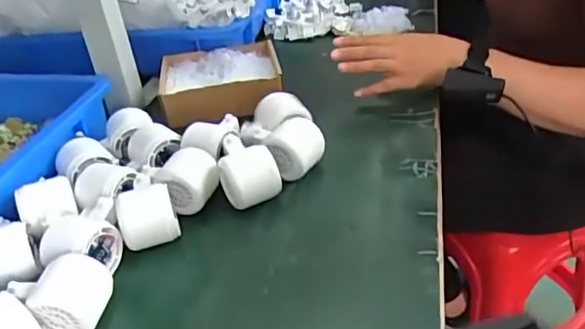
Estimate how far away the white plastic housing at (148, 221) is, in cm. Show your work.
Edge pixels: (136, 188), (154, 246)
Actual span ≈ 6.0 cm
Span in the image = sqrt((154 - 136)^2 + (246 - 188)^2) = 61 px
Focal length ≈ 540 px
Distance from the camera = focal length * actual span / span in the image = 540 * 6.0 / 61 = 53.1 cm
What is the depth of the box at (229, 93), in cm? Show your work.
Edge pixels: (159, 94), (282, 75)
Actual span ≈ 17.3 cm
Span in the image = sqrt((282 - 159)^2 + (94 - 75)^2) = 124 px
Distance from the camera = focal length * actual span / span in the image = 540 * 17.3 / 124 = 75.3 cm
